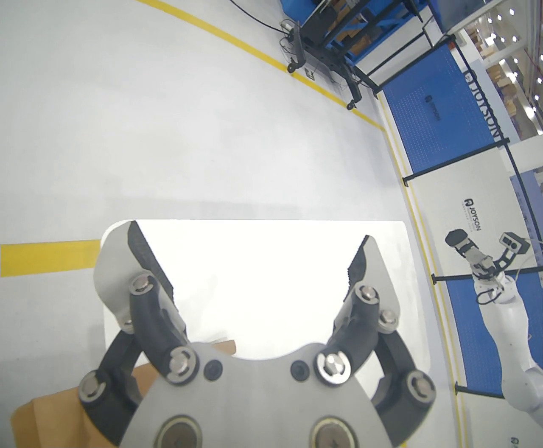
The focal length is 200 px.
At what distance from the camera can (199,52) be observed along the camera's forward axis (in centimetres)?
121.4

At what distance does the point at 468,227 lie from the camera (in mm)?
2361

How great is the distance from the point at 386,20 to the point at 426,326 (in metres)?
3.520

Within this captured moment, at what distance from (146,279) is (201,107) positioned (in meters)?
1.288

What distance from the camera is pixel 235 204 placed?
3.636ft

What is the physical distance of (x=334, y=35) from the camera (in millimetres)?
1840

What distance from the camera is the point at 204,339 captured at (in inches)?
10.11

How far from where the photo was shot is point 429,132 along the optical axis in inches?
106.14

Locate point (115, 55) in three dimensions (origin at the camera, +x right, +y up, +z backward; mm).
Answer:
(-693, 826, -898)

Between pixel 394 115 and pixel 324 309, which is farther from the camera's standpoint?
pixel 394 115

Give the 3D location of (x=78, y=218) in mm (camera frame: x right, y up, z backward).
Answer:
(-651, 34, -698)

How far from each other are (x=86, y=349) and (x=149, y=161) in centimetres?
74.8

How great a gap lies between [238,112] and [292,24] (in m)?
1.641

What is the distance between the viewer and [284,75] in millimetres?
1719

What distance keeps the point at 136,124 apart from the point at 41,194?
0.473 metres

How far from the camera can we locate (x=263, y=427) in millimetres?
48

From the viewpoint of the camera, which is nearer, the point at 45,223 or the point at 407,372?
the point at 407,372

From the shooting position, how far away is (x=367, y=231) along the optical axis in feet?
2.041

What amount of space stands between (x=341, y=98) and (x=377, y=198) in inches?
49.70

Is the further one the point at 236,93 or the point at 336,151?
the point at 336,151

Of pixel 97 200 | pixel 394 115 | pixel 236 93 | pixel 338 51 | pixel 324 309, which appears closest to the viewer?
pixel 324 309

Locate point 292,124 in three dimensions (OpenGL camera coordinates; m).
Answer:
(0.264, 0.832, -1.615)

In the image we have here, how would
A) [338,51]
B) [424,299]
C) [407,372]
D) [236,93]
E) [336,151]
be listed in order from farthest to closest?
[424,299]
[338,51]
[336,151]
[236,93]
[407,372]
